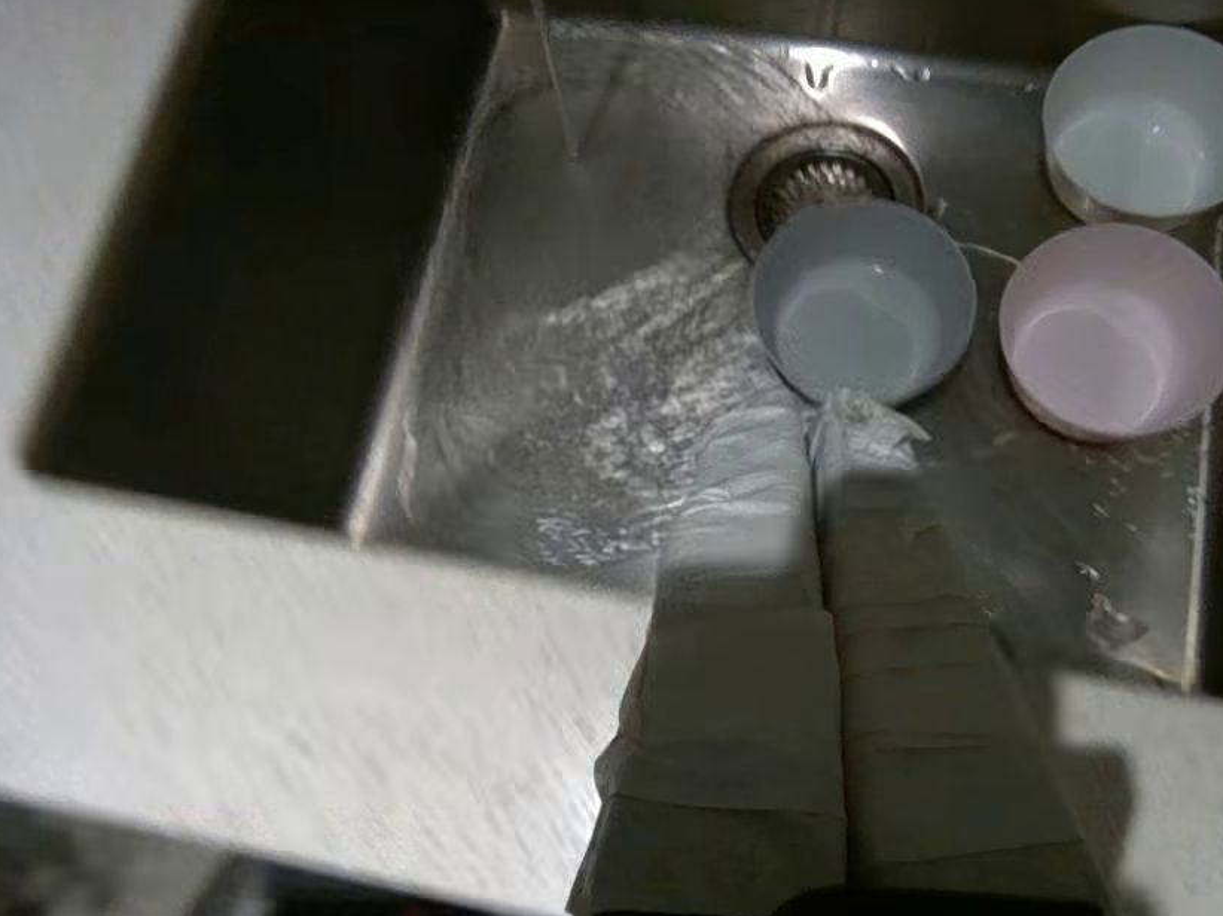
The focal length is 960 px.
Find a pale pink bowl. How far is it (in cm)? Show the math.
Position in the image: (1118, 308)
Edges: (1094, 227), (1144, 435)
Apparent size = √((1144 - 1094)² + (435 - 227)²) = 214 px
Real size ≈ 11.9 cm
Depth = focal length · real size / apparent size = 960 · 11.9 / 214 = 53.4 cm
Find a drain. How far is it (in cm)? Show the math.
Position in the image: (820, 164)
Edges: (727, 207), (902, 154)
Apparent size = √((902 - 727)² + (207 - 154)²) = 183 px
Real size ≈ 11.4 cm
Depth = focal length · real size / apparent size = 960 · 11.4 / 183 = 59.8 cm
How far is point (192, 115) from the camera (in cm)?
39.3
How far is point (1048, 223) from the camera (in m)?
0.58
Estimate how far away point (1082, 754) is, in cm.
28.4
